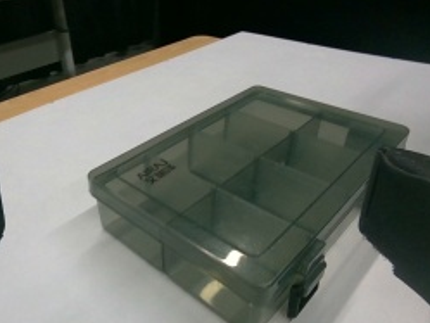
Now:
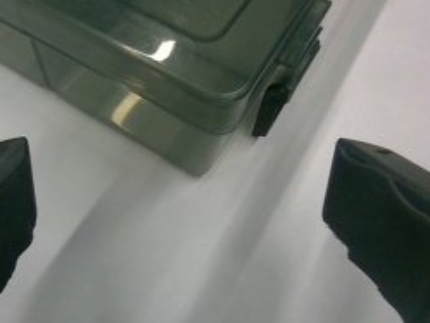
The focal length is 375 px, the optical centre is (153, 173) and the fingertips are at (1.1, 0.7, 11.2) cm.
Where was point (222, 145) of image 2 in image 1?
[266, 318]
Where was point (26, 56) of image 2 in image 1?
[154, 251]
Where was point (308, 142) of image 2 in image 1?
out of view
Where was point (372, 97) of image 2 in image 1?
[376, 303]
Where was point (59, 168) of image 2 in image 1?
[163, 320]
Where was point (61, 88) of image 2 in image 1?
[170, 272]
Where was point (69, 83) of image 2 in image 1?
[176, 270]
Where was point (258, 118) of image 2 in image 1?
[289, 305]
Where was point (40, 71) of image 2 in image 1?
[161, 261]
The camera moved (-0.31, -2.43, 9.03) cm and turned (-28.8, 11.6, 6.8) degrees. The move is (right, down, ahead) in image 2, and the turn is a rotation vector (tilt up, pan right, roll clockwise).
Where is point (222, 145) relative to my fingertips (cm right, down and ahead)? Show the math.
Same point in image 1: (266, 318)
Lens distortion: small
Corrected for the turn = (266, 318) rotated by (28.8, -11.6, -6.8) degrees = (186, 112)
Shift in x = 186 - 222 = -36 px
Pixels from centre = 186 - 153 = 33 px
Depth = (focal length × move right - pixels from centre × move ahead) / shift = (375 × (-0.31) - 33 × 9.03) / (-36) = (-116.25 - 297.99) / (-36) = -414.24 / (-36) = 11.5 cm
Right of the camera = (x - centre x) × depth / focal length = (222 - 153) × 11.5 / 375 = 2.1 cm
Down from the camera = (y - centre y) × depth / focal length = (145 - 173) × 11.5 / 375 = -0.9 cm
Offset = (right, down, depth) - fingertips = (2.1, -0.9, 11.5) - (1.1, 0.7, 11.2) = (1.0, -1.6, 0.3) cm
Between the fingers? maybe
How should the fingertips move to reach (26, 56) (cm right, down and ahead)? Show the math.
Same point in image 1: (154, 251)
Lens distortion: small
Corrected for the turn = (154, 251) rotated by (28.8, -11.6, -6.8) degrees = (73, 62)
Shift in x = 73 - 26 = 47 px
Pixels from centre = 73 - 153 = -80 px
Depth = (focal length × move right - pixels from centre × move ahead) / shift = (375 × (-0.31) - (-80) × 9.03) / 47 = (-116.25 - (-722.4)) / 47 = 606.15 / 47 = 12.9 cm
Right of the camera = (x - centre x) × depth / focal length = (26 - 153) × 12.9 / 375 = -4.4 cm
Down from the camera = (y - centre y) × depth / focal length = (56 - 173) × 12.9 / 375 = -4.0 cm
Offset = (right, down, depth) - fingertips = (-4.4, -4.0, 12.9) - (1.1, 0.7, 11.2) = (-5.5, -4.7, 1.7) cm
Between the fingers? no
